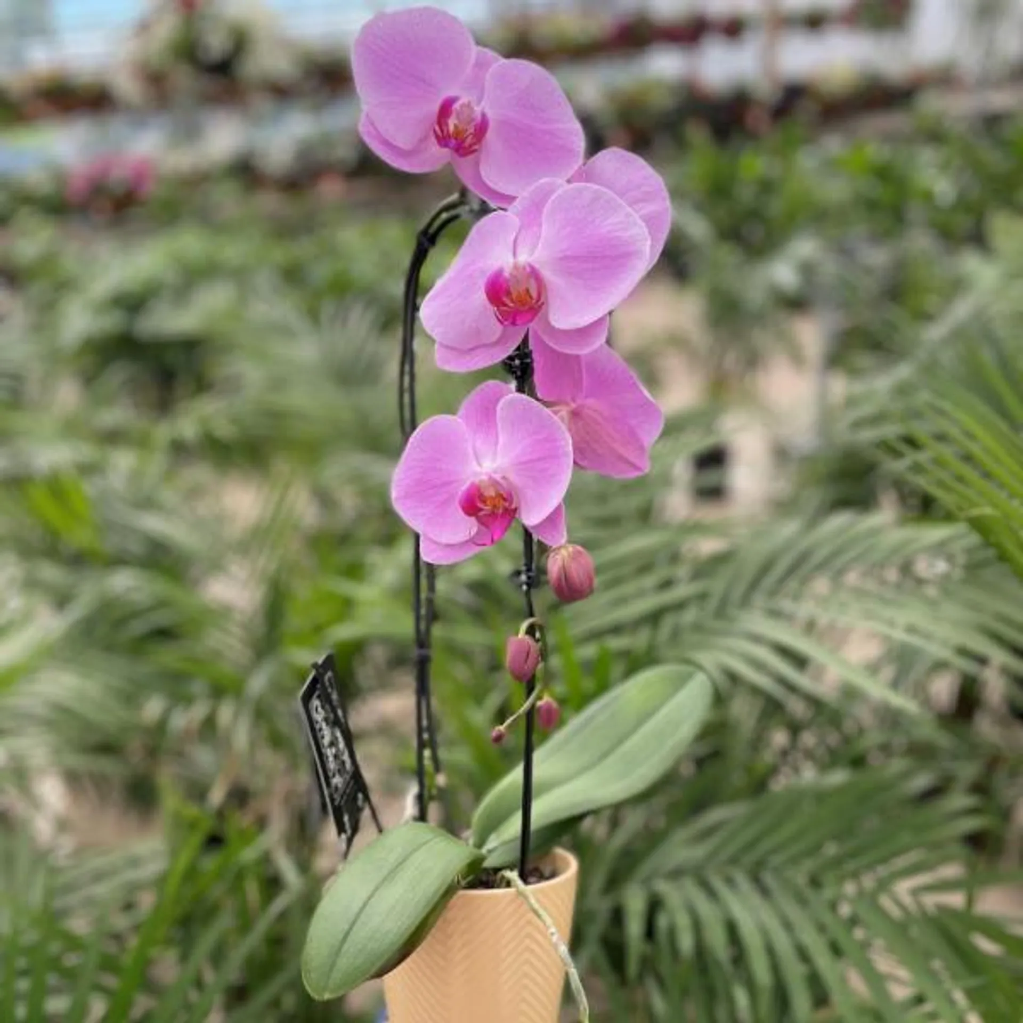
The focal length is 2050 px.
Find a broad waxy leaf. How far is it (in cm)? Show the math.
Pixel: (600, 755)
Endpoints: (475, 843), (708, 679)
Span in pixels = √((708 - 475)² + (843 - 679)²) = 285 px
True span ≈ 13.2 cm
Distance = focal length · true span / span in pixels = 2050 · 13.2 / 285 = 94.9 cm
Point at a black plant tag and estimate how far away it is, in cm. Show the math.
Pixel: (335, 752)
Endpoints: (315, 664), (350, 850)
Span in pixels = √((350 - 315)² + (850 - 664)²) = 189 px
True span ≈ 8.3 cm
Distance = focal length · true span / span in pixels = 2050 · 8.3 / 189 = 90.0 cm
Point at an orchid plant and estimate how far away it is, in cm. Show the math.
Pixel: (504, 451)
Endpoints: (390, 967), (519, 64)
Span in pixels = √((519 - 390)² + (967 - 64)²) = 912 px
True span ≈ 37.8 cm
Distance = focal length · true span / span in pixels = 2050 · 37.8 / 912 = 85.0 cm
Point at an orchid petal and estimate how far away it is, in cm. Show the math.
Pixel: (409, 70)
Endpoints: (383, 134), (435, 7)
Span in pixels = √((435 - 383)² + (134 - 7)²) = 137 px
True span ≈ 5.7 cm
Distance = focal length · true span / span in pixels = 2050 · 5.7 / 137 = 85.3 cm
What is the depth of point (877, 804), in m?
1.22
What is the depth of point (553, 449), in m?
0.82
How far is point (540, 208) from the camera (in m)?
0.83
